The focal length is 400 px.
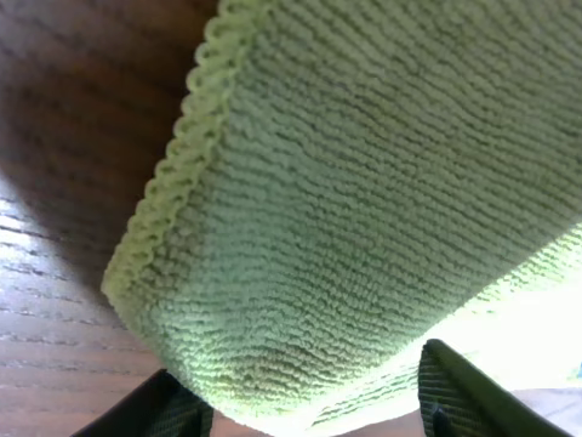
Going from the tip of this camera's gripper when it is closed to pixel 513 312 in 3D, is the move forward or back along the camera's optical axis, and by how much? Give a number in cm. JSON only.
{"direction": "forward", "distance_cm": 2.7}

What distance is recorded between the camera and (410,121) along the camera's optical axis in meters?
0.064

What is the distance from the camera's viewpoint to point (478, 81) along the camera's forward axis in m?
0.064

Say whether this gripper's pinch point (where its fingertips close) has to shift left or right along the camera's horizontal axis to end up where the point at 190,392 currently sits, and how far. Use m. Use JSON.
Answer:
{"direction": "left", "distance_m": 0.023}

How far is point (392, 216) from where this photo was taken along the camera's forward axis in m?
0.073

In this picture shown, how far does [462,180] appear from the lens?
0.073m

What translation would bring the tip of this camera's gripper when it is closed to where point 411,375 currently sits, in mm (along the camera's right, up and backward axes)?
(37, -18, -34)

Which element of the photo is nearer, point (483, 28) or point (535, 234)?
point (483, 28)

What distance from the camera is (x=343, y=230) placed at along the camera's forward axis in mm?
72

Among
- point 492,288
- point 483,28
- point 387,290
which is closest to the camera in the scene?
point 483,28

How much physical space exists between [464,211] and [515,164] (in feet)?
0.043

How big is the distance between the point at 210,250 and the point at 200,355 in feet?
0.073

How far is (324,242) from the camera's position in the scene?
0.238ft

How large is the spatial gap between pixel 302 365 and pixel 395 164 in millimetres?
48

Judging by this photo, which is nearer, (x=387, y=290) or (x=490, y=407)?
(x=490, y=407)

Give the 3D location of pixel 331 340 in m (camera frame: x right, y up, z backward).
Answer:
(0.009, -0.026, -0.085)

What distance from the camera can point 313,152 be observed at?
62 millimetres

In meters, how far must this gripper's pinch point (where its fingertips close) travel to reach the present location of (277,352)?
0.017

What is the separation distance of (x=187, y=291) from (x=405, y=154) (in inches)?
1.70

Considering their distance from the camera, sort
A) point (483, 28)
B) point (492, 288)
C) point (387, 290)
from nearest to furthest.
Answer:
point (483, 28) < point (387, 290) < point (492, 288)

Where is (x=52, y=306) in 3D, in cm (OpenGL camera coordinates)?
(-4.4, -1.6, -7.4)

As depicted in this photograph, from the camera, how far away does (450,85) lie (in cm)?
6.3

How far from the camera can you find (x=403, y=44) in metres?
0.057

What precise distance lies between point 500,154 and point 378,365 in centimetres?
5.7

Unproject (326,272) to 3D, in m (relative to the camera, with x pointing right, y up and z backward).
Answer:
(0.007, -0.010, -0.076)

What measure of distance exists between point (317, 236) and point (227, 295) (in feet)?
0.062
